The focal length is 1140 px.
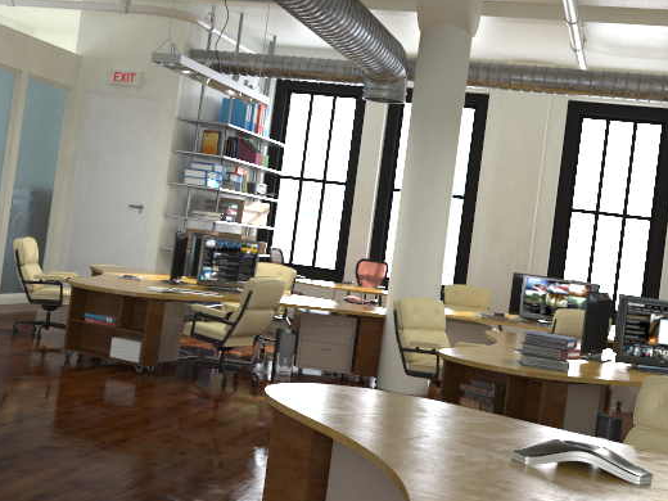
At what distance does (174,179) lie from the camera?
615 inches

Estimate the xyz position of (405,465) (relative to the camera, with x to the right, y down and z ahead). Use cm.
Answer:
(23, 73, 402)

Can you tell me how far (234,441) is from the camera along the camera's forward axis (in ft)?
25.7

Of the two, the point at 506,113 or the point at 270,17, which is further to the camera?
the point at 506,113

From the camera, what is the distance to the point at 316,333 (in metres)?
11.9

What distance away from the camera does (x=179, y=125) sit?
15526 millimetres

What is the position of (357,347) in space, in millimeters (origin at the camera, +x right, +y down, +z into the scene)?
(220, 982, 11840)

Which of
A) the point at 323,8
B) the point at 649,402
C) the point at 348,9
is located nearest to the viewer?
the point at 649,402

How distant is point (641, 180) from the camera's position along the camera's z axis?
991 inches

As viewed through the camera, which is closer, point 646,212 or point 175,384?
point 175,384

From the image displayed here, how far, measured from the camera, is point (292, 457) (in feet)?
16.8

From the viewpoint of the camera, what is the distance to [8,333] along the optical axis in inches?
459

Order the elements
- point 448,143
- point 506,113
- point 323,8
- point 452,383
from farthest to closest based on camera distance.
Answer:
point 506,113
point 448,143
point 323,8
point 452,383

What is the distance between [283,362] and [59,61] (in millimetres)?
5917

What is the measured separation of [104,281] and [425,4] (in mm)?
4196

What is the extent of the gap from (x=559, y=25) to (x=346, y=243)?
235 inches

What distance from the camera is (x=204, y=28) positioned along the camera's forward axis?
15302 millimetres

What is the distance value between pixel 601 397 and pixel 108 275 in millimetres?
4923

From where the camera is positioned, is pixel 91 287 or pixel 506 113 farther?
pixel 506 113

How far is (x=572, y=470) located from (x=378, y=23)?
8071mm

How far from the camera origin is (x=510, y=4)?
45.1 ft

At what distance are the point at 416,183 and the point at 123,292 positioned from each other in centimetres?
330

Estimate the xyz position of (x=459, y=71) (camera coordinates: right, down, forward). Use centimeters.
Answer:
(123, -180, 1160)
